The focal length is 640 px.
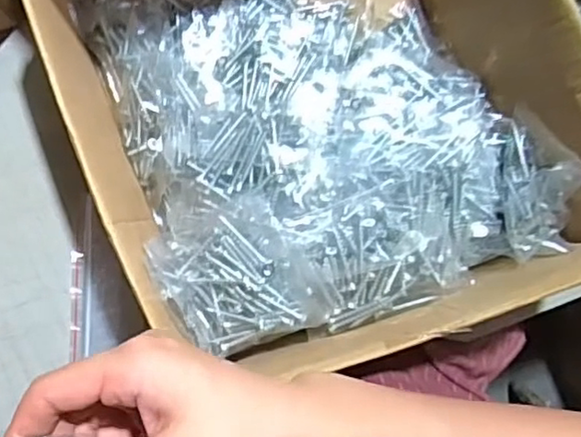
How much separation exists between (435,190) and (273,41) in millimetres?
145

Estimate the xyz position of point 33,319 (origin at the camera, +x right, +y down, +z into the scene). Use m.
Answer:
(-0.196, 0.077, 0.457)

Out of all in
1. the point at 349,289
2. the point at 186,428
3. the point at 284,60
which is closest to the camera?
the point at 186,428

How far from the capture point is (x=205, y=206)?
0.407 m

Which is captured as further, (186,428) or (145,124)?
(145,124)

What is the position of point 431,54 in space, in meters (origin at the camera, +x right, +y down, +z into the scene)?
(0.092, -0.113, 0.476)

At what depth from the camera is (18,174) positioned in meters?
0.456

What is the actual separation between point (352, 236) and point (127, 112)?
174 mm

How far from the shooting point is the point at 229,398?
0.267 m

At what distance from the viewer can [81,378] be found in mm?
264

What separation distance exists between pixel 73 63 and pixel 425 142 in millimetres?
225

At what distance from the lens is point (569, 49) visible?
392 millimetres

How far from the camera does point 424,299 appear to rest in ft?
1.367

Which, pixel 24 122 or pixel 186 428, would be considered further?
pixel 24 122

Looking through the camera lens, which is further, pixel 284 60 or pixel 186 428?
pixel 284 60

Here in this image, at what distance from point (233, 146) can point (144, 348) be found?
173 millimetres

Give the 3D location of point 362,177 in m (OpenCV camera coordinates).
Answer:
(0.040, -0.025, 0.412)

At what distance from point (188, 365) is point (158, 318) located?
3.52 inches

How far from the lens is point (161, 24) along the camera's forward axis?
438 mm

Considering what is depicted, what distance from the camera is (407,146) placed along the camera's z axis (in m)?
0.421

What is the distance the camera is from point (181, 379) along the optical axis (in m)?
0.264

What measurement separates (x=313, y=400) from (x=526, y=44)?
25.9 cm

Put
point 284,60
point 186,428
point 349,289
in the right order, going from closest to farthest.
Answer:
point 186,428
point 349,289
point 284,60
